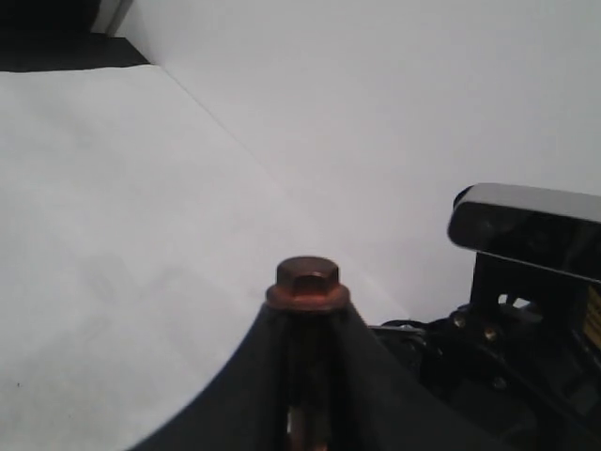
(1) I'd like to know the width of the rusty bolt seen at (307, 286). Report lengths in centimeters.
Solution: 1.6
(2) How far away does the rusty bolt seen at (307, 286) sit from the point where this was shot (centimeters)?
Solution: 10.7
